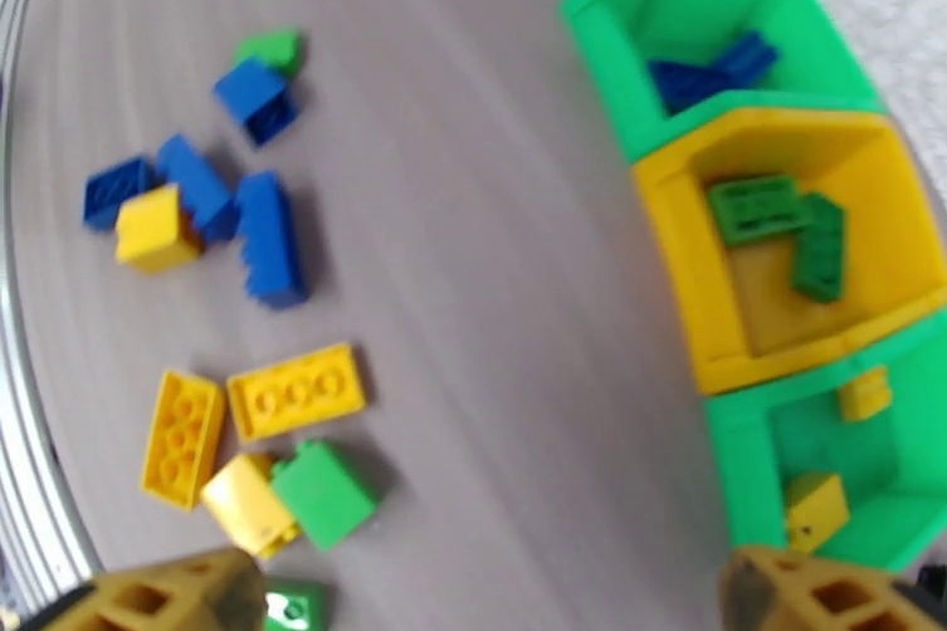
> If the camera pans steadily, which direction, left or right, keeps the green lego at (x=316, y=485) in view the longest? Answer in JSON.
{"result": "left"}
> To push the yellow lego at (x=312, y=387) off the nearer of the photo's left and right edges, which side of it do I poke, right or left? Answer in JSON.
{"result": "right"}
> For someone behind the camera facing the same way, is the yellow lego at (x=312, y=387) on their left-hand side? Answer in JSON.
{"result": "yes"}
